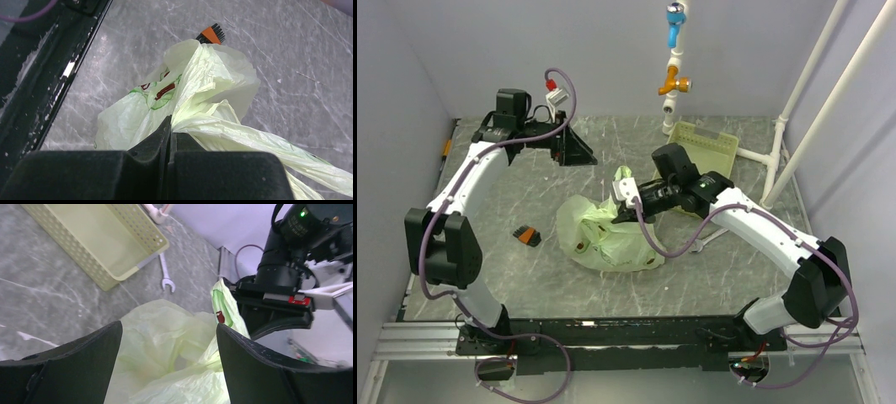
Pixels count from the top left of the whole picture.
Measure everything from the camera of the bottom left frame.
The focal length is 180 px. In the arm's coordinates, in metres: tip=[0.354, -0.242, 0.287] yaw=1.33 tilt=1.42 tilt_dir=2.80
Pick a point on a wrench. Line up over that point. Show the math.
Wrench: pixel (165, 279)
Where the gripper would land: (94, 368)
Error right in the image ≈ 0.144 m
Error up in the image ≈ 0.270 m
Image right, in the arm's axes = (cos(yaw), sin(yaw)) = (cos(1.33), sin(1.33)) = (0.238, 0.971)
Image up, in the arm's axes = (-sin(yaw), cos(yaw)) = (-0.971, 0.238)
Move = error right × image right + error up × image up = 0.144 × (0.238, 0.971) + 0.270 × (-0.971, 0.238) = (-0.228, 0.204) m
Goal = tip + move = (0.354, -0.242) + (-0.228, 0.204) = (0.126, -0.038) m
Length of the move = √((-0.228)² + 0.204²) = 0.306 m
Lined up already (within 0.02 m)? 0.306 ≥ 0.02, so no
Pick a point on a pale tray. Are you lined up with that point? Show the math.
Pale tray: pixel (104, 241)
Where the gripper would land: (94, 368)
Error right in the image ≈ -0.046 m (measured in the arm's xy plane; from this camera angle, the point appears right of the landing spot)
Error up in the image ≈ 0.306 m
Image right, in the arm's axes = (cos(yaw), sin(yaw)) = (cos(1.33), sin(1.33)) = (0.238, 0.971)
Image up, in the arm's axes = (-sin(yaw), cos(yaw)) = (-0.971, 0.238)
Move = error right × image right + error up × image up = -0.046 × (0.238, 0.971) + 0.306 × (-0.971, 0.238) = (-0.308, 0.028) m
Goal = tip + move = (0.354, -0.242) + (-0.308, 0.028) = (0.046, -0.214) m
Length of the move = √((-0.308)² + 0.028²) = 0.309 m
Lined up (within 0.02 m)? 0.309 ≥ 0.02, so no
